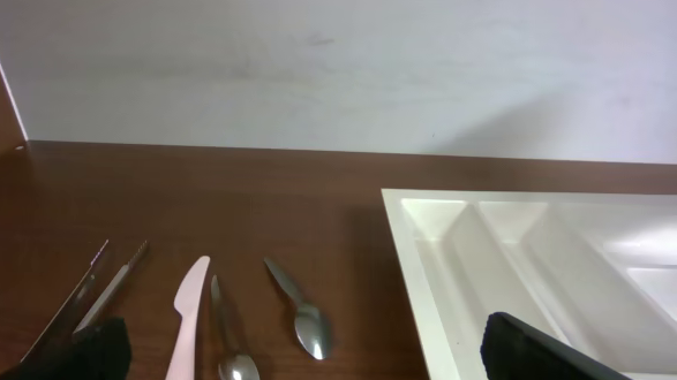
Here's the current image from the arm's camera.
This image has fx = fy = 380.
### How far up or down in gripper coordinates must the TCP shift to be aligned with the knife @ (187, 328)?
down: 15.3 cm

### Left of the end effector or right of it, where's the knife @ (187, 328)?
left

